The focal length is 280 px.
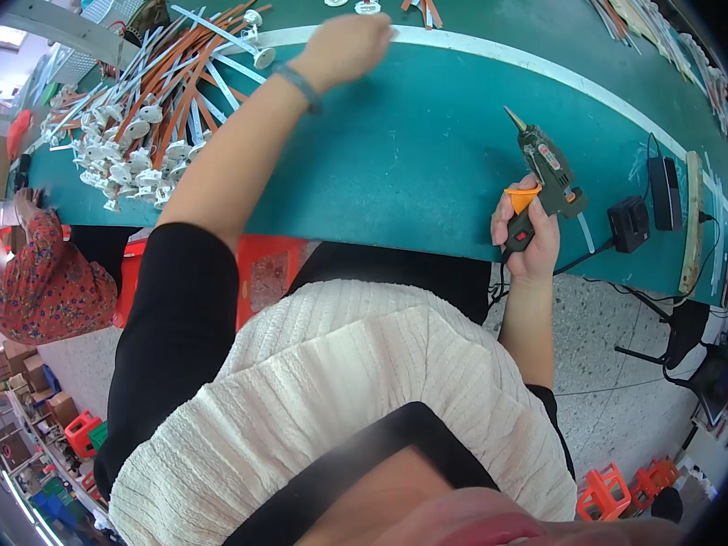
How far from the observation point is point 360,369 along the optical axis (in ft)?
0.599

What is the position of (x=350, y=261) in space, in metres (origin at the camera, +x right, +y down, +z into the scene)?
(-0.026, -0.022, 0.526)

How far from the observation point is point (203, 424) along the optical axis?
11.6 centimetres

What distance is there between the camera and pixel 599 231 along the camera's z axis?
297 millimetres

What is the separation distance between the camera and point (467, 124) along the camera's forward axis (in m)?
0.310

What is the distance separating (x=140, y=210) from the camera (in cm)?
37.6

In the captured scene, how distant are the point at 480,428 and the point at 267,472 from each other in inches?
6.02

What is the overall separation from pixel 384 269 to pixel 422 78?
33.9cm

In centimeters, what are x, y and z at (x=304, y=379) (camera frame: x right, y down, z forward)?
(-3.6, 6.7, 16.4)

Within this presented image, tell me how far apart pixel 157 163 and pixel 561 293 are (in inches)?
53.76

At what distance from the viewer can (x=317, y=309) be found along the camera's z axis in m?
0.215

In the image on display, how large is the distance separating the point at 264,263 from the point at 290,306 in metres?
0.979

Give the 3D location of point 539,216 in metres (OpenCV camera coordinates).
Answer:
(0.176, -0.056, 0.236)

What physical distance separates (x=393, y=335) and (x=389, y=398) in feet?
0.183

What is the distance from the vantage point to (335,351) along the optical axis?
0.618ft

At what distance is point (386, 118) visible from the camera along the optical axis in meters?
0.321

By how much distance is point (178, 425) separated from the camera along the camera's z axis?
107 millimetres

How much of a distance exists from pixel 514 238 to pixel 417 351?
170mm
